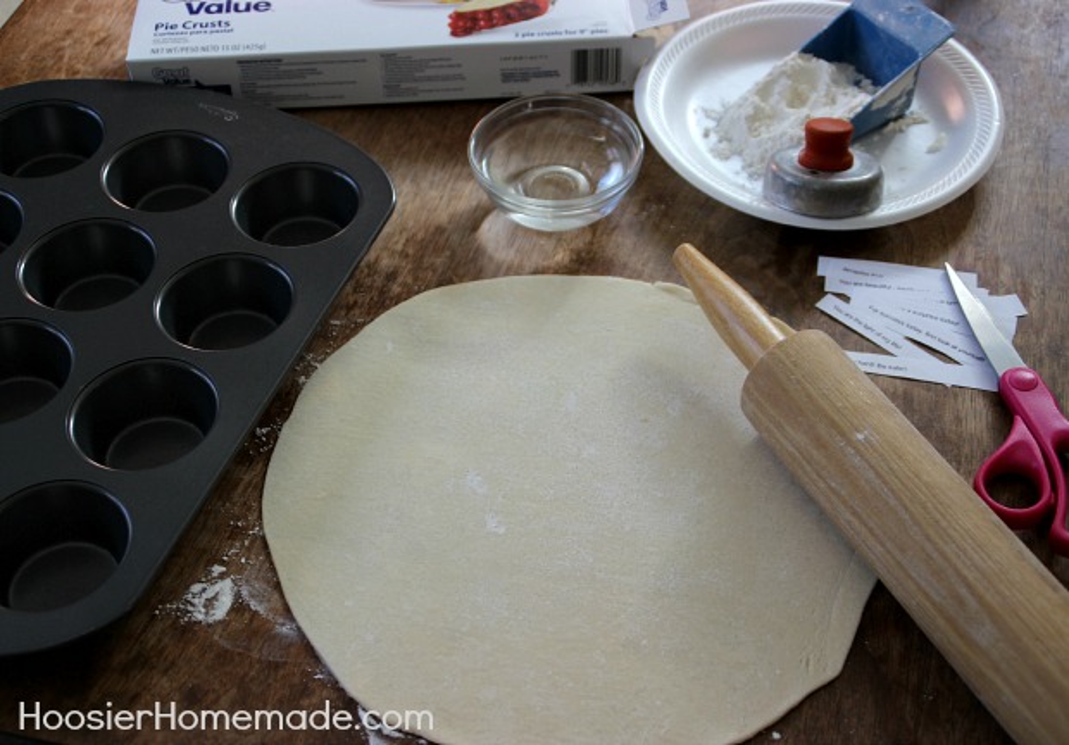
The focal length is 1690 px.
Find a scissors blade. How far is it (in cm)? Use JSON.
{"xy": [985, 328], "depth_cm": 92.1}
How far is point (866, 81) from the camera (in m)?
1.058
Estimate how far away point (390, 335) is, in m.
0.931
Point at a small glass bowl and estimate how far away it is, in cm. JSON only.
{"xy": [556, 159], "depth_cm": 103.7}
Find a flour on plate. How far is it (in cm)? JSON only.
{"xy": [783, 109], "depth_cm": 103.6}
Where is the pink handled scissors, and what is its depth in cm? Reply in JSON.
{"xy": [1026, 430], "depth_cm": 85.8}
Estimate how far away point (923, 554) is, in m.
0.775
